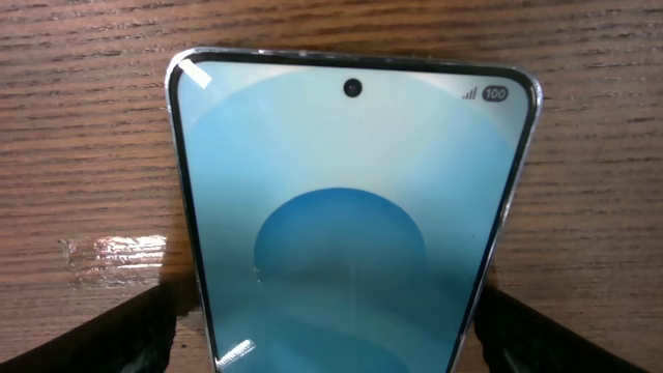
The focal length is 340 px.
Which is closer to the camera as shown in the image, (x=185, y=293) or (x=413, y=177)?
(x=413, y=177)

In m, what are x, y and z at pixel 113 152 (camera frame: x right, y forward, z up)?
(-0.052, 0.079, 0.008)

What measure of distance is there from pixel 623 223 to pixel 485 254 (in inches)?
1.57

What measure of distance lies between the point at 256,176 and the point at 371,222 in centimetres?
2.8

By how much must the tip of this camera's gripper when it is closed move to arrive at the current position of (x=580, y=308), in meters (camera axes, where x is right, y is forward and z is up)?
(0.076, 0.005, -0.003)

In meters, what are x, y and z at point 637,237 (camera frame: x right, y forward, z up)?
(0.082, 0.089, -0.013)

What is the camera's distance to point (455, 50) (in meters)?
0.07

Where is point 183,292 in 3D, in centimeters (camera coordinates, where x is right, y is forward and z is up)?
(-4.3, 9.8, -3.1)

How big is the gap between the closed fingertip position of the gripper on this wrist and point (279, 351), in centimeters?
1.9

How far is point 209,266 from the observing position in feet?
0.27

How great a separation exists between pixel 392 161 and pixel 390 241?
0.02 metres

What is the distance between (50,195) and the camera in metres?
0.08

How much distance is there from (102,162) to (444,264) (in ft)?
0.28

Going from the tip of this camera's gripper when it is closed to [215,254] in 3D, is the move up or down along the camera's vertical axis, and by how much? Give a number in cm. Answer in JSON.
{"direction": "up", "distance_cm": 1.8}

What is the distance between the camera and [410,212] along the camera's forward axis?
7.6 centimetres

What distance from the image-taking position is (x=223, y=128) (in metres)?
0.07

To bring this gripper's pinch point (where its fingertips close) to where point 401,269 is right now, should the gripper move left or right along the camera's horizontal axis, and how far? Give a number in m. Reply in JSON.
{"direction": "right", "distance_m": 0.018}

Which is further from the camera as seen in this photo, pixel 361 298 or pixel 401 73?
pixel 361 298

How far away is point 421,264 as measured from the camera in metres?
0.08

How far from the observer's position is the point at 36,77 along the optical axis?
0.07 metres

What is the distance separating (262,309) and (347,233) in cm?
3.2

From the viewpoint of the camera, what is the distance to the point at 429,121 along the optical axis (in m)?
0.07

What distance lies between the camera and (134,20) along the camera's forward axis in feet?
0.22

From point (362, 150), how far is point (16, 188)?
0.09 meters
